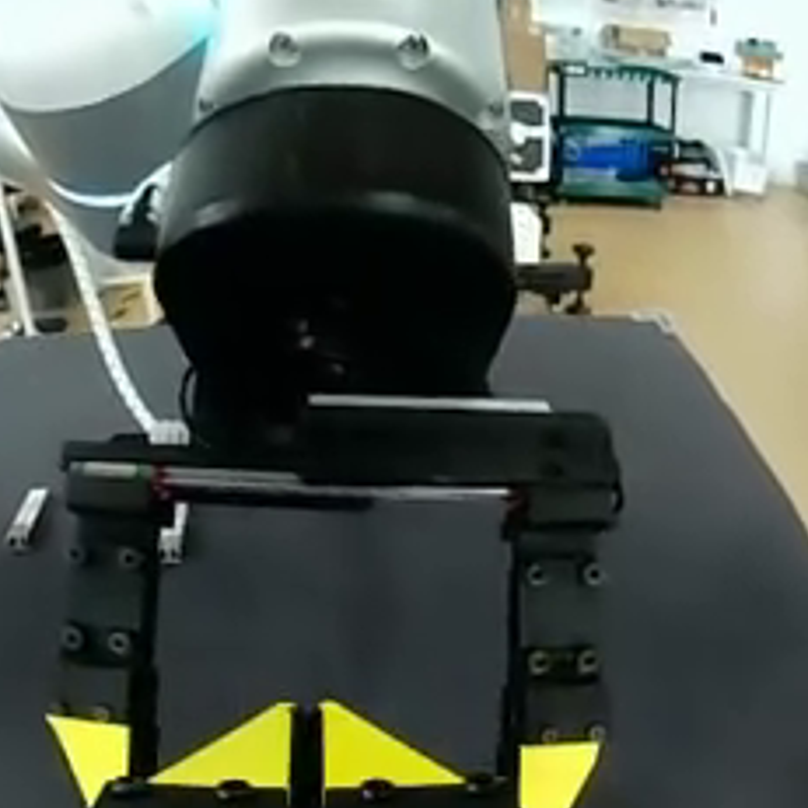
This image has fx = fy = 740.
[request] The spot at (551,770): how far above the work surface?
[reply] Approx. 13.1 cm
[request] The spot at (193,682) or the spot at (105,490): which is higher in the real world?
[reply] The spot at (105,490)
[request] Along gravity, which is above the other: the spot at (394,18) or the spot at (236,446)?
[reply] The spot at (394,18)
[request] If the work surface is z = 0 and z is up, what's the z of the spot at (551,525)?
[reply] Approx. 16.5 cm
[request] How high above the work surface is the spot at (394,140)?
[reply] Approx. 25.2 cm
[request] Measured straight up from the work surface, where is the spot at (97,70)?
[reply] Approx. 26.5 cm
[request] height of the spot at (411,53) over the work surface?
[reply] Approx. 26.4 cm
